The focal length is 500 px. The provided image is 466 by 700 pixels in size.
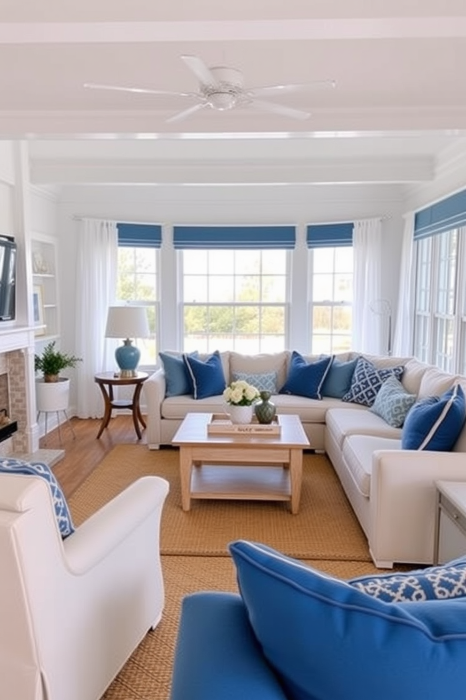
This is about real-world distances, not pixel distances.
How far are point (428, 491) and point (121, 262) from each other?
4577 millimetres

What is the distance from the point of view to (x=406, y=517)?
267cm

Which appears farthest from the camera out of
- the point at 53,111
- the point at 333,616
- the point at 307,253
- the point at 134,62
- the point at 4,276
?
the point at 307,253

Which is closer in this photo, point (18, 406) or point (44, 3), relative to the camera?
point (44, 3)

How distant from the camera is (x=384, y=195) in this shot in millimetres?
5773

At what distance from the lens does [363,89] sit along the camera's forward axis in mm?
2848

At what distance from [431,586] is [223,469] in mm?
3021

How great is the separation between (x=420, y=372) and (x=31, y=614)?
11.6ft

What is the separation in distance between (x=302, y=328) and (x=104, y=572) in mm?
4675

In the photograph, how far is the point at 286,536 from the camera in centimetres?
307

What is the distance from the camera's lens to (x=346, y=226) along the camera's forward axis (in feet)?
19.0

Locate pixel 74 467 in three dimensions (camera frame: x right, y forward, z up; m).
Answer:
(-1.36, 4.27, -1.01)

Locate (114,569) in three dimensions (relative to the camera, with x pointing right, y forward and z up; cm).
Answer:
(-43, 180, -79)

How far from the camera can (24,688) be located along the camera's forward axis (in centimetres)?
142

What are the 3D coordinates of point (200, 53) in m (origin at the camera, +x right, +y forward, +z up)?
(-0.16, 2.48, 1.48)

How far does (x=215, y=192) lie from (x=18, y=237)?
2.37 metres

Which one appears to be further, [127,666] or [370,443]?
[370,443]

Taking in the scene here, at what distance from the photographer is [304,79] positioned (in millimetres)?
2775

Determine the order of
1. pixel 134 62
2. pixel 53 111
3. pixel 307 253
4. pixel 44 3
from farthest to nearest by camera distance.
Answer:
1. pixel 307 253
2. pixel 53 111
3. pixel 134 62
4. pixel 44 3

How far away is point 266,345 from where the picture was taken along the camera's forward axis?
6207 mm

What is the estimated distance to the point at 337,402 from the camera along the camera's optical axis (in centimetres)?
468

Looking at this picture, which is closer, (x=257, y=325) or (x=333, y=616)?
(x=333, y=616)

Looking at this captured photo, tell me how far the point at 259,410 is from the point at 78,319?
9.95 ft
